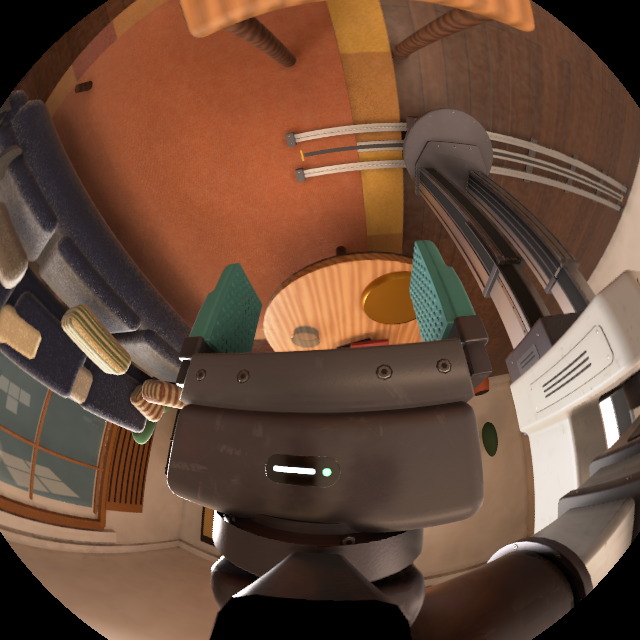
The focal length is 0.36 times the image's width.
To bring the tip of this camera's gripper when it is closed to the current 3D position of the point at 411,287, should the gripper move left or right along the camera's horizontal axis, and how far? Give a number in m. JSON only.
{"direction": "right", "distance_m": 0.049}

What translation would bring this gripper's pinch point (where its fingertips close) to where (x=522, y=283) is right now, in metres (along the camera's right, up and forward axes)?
(0.414, 0.050, 0.216)

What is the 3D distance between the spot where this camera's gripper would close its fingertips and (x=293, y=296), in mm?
958

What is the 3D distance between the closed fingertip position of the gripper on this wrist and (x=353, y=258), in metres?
0.821

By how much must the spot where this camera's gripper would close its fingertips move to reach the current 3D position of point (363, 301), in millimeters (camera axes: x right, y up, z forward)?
(194, 59, 913)

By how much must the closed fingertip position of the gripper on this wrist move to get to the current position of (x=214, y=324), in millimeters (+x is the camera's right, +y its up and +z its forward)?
(-52, -27, -32)

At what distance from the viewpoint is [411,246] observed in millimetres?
1378

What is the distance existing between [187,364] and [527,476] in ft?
15.168

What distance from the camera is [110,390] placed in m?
1.287

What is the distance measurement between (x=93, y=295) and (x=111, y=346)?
30.9 centimetres

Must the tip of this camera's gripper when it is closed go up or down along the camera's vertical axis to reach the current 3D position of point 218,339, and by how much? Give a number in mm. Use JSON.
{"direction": "down", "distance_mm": 34}

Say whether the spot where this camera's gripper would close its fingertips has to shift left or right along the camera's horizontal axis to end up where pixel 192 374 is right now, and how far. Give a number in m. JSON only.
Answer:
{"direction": "left", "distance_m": 0.051}

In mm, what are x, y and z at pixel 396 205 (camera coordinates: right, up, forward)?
(430, 643, 1142)

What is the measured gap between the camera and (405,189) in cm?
107.1

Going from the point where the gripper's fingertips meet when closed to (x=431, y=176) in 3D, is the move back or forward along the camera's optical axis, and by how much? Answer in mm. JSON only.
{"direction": "forward", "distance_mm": 558}

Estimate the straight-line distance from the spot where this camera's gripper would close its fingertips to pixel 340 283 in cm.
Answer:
87.9

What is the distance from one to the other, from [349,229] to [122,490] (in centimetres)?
410.8

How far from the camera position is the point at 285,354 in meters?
0.072

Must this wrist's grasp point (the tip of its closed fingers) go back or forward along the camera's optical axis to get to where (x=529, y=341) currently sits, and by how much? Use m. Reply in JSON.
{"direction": "forward", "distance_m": 0.154}

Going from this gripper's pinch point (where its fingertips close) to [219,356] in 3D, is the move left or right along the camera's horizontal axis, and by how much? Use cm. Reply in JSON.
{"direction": "left", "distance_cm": 4.0}
